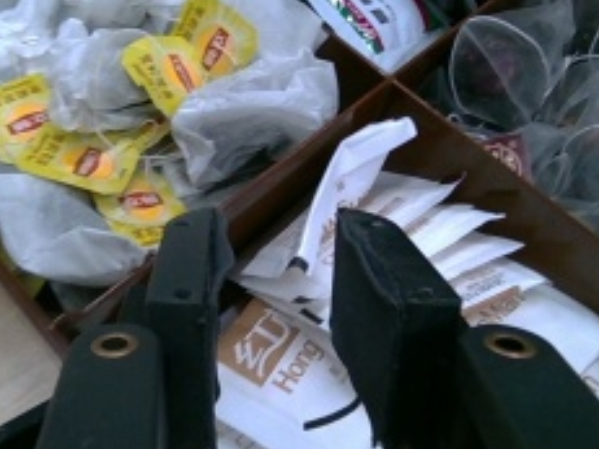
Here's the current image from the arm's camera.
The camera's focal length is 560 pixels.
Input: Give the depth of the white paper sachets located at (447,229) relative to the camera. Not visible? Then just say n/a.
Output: In camera coordinates, the white paper sachets located at (447,229) has a depth of 0.170 m.
